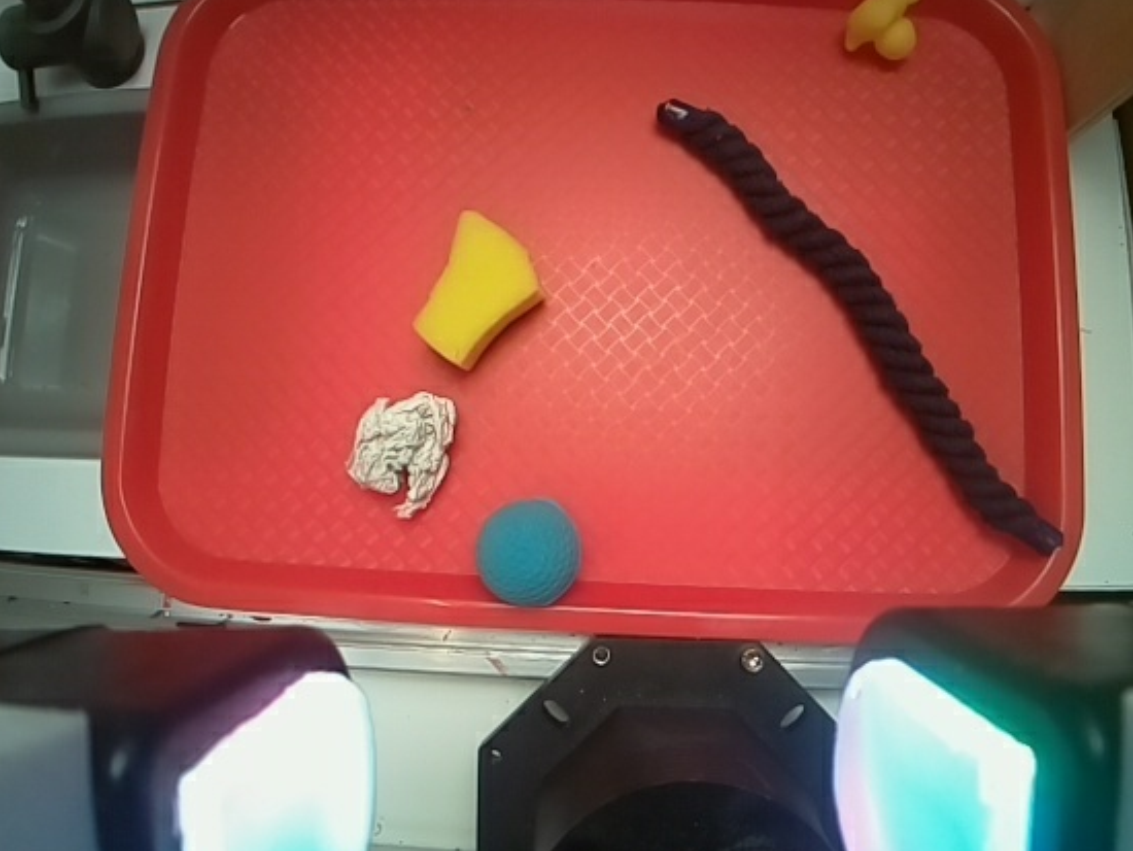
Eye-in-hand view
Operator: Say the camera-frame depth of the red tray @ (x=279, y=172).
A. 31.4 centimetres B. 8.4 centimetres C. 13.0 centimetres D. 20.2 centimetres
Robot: A. 31.4 centimetres
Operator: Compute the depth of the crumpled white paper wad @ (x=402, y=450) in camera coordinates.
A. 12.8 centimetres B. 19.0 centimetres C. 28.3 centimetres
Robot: C. 28.3 centimetres
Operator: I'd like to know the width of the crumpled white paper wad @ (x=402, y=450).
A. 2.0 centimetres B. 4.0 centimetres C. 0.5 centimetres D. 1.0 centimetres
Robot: B. 4.0 centimetres
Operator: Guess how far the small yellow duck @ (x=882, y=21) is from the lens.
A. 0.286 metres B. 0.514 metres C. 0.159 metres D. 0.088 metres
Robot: A. 0.286 metres
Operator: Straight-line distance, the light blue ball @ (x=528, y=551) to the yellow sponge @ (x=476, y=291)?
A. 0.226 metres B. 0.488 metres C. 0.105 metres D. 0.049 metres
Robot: C. 0.105 metres
